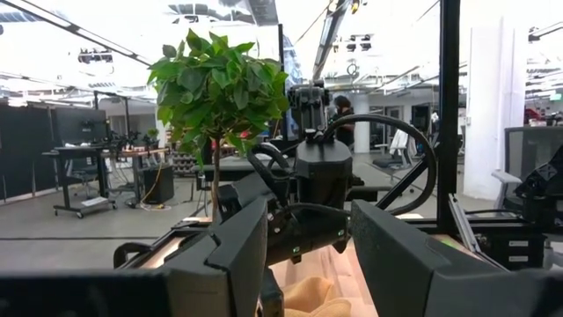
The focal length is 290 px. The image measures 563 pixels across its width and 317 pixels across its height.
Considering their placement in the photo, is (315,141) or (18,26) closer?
(315,141)

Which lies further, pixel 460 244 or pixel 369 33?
pixel 369 33

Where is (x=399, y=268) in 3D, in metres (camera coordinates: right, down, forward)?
(0.028, 0.026, 0.070)

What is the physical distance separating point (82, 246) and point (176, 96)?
9.876 feet

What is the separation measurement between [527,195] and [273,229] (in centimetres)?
83.3

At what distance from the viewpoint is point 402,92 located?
4.849 metres

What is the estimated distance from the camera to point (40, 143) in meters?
3.990

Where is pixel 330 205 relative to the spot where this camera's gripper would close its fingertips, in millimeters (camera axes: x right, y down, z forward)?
(40, 29, 199)

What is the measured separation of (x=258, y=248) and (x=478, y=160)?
14.058ft

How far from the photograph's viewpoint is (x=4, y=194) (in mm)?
3688

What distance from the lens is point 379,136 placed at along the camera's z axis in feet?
14.831

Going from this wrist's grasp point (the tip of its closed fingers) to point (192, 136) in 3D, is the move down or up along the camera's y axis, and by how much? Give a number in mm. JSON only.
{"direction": "up", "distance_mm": 56}

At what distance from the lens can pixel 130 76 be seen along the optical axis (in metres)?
4.929

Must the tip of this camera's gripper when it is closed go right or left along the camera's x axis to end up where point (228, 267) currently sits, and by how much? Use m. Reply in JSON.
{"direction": "left", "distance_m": 0.022}

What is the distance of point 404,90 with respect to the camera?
4.818 m

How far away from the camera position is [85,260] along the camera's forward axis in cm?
238.3

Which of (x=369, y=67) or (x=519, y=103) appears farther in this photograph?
(x=369, y=67)

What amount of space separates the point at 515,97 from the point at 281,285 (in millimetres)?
4154

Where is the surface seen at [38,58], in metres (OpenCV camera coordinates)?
(-3.900, -1.625, 4.472)

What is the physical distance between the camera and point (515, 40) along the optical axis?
3.353 meters

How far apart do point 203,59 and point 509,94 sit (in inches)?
165.01

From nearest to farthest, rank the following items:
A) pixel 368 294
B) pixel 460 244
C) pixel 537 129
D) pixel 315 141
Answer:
pixel 315 141 → pixel 368 294 → pixel 460 244 → pixel 537 129

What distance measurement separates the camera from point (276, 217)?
280 mm

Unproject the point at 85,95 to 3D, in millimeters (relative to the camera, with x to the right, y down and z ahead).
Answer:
(-3438, -1135, 4889)

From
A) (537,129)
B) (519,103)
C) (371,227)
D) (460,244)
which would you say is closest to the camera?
(371,227)

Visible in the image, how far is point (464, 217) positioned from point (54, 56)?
5972 mm

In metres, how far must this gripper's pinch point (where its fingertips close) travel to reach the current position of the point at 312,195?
0.192
